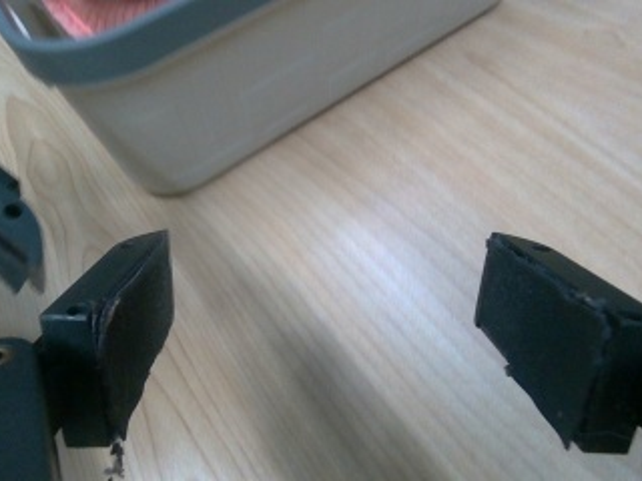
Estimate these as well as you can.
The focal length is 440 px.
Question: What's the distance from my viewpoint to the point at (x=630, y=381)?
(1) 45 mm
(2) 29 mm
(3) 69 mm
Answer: (3) 69 mm

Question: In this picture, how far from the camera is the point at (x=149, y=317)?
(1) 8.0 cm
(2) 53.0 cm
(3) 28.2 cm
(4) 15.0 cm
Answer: (1) 8.0 cm

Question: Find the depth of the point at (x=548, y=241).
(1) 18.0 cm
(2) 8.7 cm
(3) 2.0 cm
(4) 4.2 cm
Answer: (1) 18.0 cm

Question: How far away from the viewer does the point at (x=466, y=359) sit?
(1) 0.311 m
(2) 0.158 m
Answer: (2) 0.158 m

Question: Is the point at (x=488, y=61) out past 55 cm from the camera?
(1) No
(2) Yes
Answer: (1) No

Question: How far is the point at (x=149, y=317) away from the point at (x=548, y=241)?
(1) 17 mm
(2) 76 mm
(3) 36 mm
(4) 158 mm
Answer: (4) 158 mm

